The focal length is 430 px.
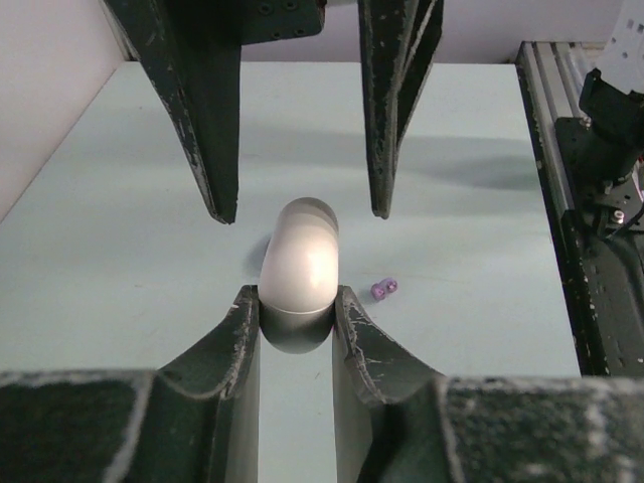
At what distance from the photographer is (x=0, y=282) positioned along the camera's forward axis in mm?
510

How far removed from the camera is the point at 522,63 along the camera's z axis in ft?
2.424

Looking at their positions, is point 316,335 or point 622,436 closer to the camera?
point 622,436

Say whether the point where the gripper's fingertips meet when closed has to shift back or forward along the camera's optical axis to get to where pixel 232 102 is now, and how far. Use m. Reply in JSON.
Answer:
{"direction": "forward", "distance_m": 0.021}

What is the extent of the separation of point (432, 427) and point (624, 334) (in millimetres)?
477

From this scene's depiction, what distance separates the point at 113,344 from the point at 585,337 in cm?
48.3

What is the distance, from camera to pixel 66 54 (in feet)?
2.225

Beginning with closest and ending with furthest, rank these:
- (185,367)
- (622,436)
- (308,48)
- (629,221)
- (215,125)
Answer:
1. (622,436)
2. (185,367)
3. (215,125)
4. (629,221)
5. (308,48)

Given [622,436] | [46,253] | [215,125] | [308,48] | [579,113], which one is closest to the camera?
[622,436]

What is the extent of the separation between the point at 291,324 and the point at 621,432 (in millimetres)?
99

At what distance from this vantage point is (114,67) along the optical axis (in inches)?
31.27

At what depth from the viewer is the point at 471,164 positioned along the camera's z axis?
0.582 m

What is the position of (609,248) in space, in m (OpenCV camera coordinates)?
(0.314, 0.007, 0.481)

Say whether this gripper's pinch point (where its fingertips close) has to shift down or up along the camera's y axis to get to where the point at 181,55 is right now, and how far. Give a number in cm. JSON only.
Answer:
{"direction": "up", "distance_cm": 7.7}

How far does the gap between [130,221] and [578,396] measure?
1.940 ft

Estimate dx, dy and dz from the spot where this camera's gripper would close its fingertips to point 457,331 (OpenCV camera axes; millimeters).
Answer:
(142, 71, 289)

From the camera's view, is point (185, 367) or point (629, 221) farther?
point (629, 221)

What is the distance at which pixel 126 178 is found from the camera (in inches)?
23.96

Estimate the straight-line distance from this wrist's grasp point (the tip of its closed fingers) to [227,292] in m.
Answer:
0.350

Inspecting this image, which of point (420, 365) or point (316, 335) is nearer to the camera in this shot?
point (420, 365)

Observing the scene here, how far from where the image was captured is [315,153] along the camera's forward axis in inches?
24.15

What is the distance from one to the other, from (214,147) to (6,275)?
1.678 ft

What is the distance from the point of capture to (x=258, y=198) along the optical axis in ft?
1.855

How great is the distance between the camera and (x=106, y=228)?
0.552m

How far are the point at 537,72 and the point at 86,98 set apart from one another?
74.8cm

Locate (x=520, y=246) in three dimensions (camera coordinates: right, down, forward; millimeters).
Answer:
(225, 5, 498)

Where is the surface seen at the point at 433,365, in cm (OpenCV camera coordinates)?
(10.6, 11.9, 41.8)
